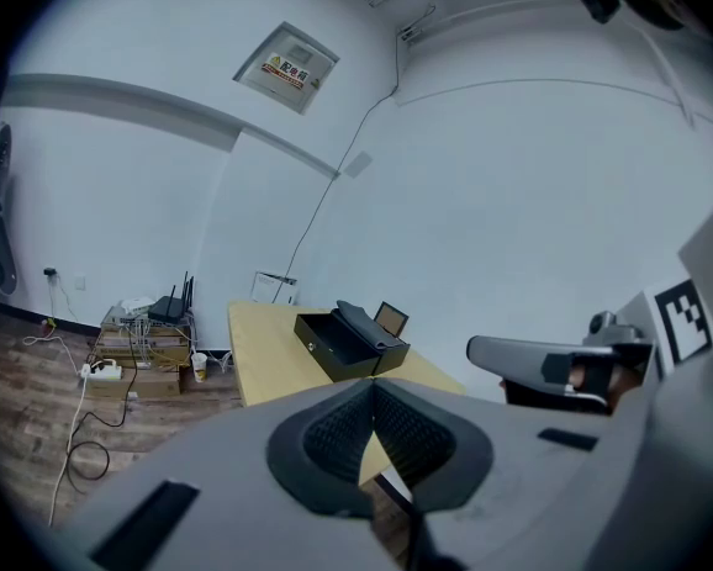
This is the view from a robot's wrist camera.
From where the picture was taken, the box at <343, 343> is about 57 centimetres away.
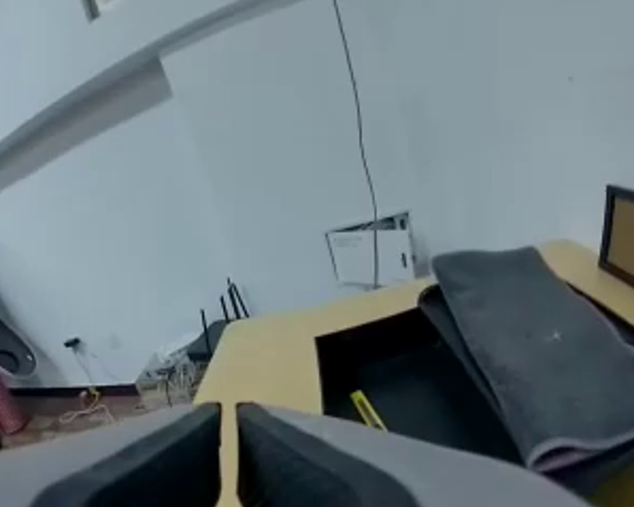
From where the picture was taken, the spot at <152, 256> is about 121 centimetres away.
